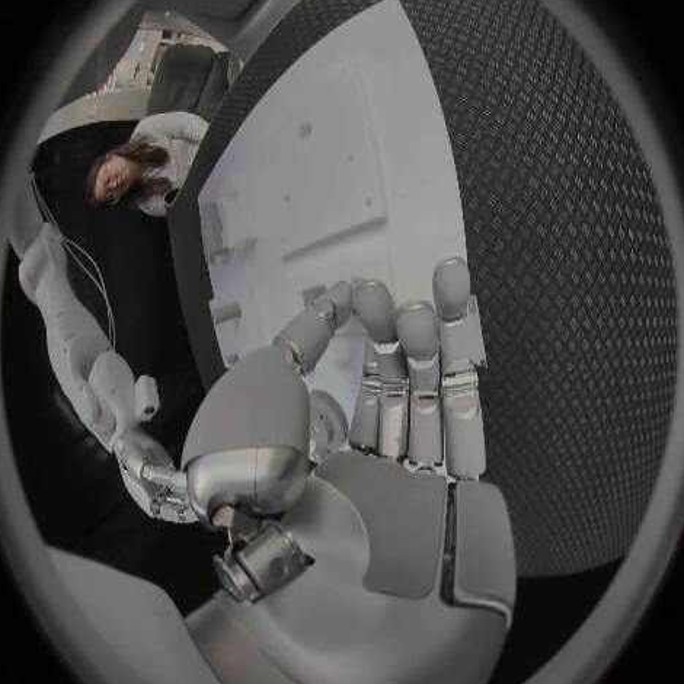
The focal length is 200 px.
point column 499, row 272 z distance from camera - 10 cm
d(point column 288, row 304, point column 424, row 203) - 14 cm
straight-line distance point column 325, row 211 to point column 285, row 242 - 5 cm
point column 306, row 160–point column 494, row 358 distance - 19 cm
point column 288, row 304 depth (from camera) - 20 cm
